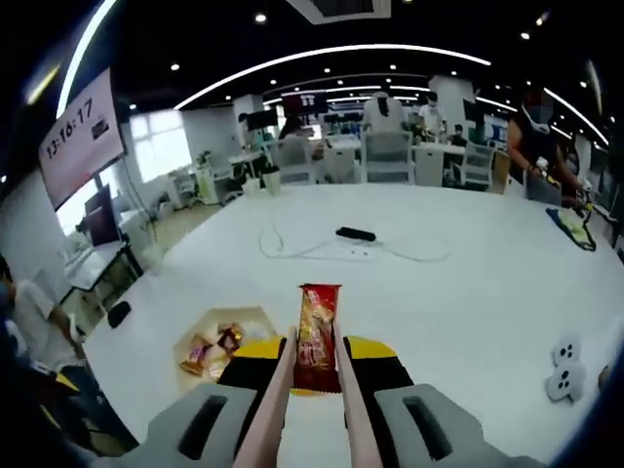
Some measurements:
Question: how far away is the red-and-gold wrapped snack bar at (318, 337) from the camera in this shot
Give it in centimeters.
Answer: 11.8 centimeters

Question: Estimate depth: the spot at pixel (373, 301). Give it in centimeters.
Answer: 37.0 centimeters

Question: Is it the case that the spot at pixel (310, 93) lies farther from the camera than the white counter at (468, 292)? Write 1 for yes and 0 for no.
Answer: 1

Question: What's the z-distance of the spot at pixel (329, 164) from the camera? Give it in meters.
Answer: 2.502 meters

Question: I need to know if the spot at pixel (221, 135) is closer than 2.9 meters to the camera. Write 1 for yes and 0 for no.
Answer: 0

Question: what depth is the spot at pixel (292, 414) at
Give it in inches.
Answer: 8.1 inches

